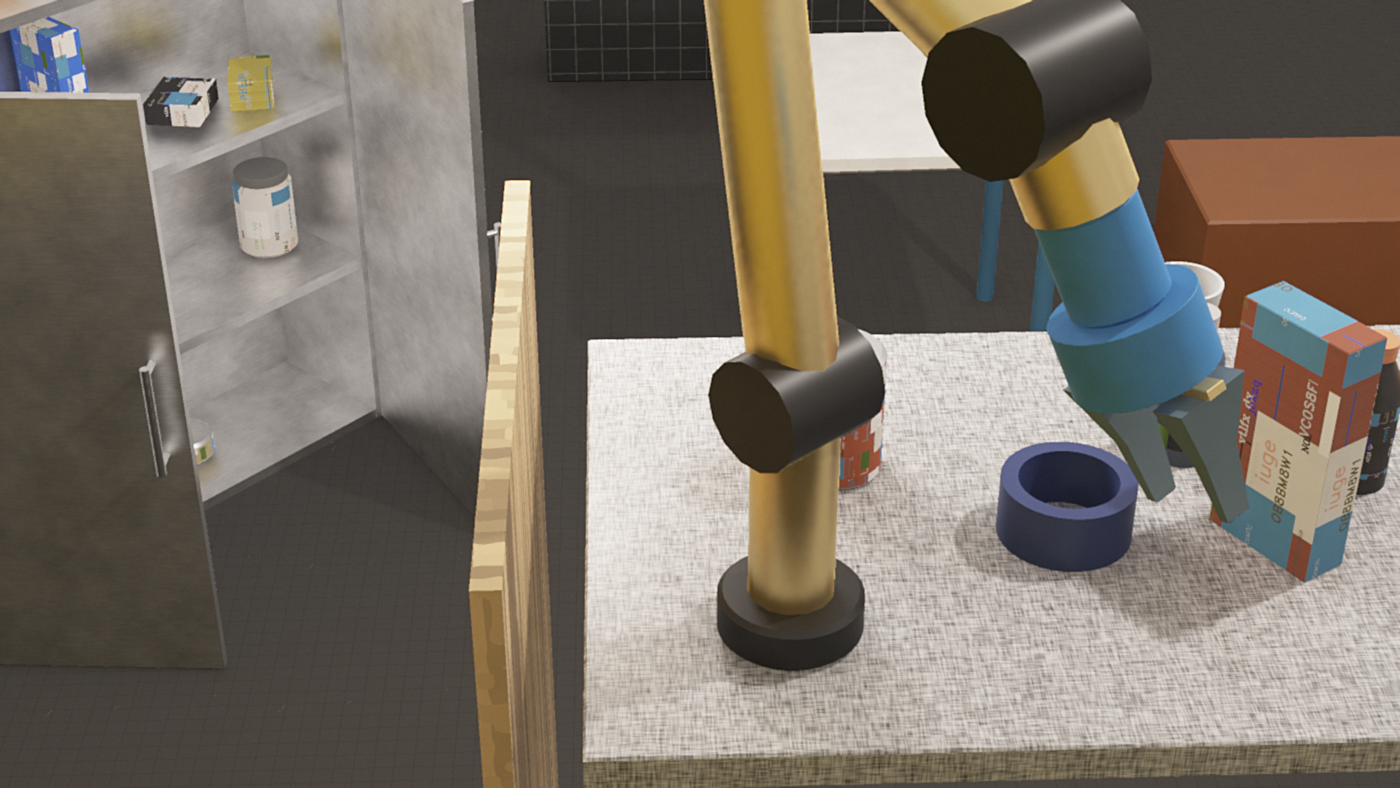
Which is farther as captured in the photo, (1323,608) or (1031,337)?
(1031,337)

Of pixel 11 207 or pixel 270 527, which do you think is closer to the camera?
pixel 11 207

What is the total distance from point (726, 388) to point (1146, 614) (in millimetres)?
370

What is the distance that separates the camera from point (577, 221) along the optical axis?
3.666m

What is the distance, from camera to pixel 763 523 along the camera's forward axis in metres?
1.434

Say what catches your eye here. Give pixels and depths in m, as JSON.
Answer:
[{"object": "box", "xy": [1302, 426], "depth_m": 1.505}]

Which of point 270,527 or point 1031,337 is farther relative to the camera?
point 270,527

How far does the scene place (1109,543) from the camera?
5.113ft

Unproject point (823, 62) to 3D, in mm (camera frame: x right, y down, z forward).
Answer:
(181, -486, 3105)

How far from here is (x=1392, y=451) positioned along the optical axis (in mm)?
1699

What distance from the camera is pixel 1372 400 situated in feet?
4.892

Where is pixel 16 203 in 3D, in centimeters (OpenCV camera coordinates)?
(-74.4, -20.7, 230.5)

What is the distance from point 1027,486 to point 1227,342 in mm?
326

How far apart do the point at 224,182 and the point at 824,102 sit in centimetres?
86.3

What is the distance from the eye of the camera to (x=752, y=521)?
144.7 centimetres

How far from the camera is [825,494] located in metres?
1.419

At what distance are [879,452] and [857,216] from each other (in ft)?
6.772

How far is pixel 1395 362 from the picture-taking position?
63.13 inches
